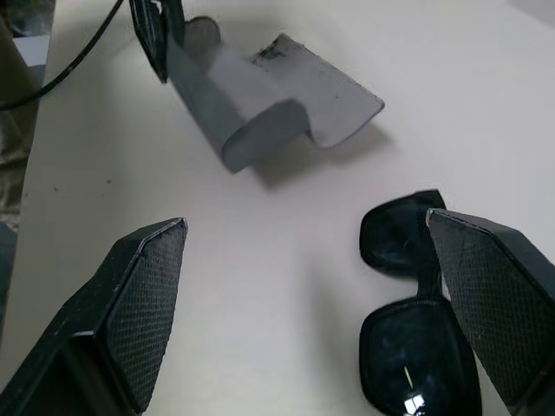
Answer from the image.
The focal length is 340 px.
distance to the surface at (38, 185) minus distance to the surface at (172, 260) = 6 inches.
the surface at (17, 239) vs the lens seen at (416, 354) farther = The surface at (17, 239).
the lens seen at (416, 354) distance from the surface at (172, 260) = 5 inches.
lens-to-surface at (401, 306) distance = 7 inches.
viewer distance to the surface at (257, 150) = 8 inches.
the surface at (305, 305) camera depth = 8 inches.
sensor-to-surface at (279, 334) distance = 7 inches.
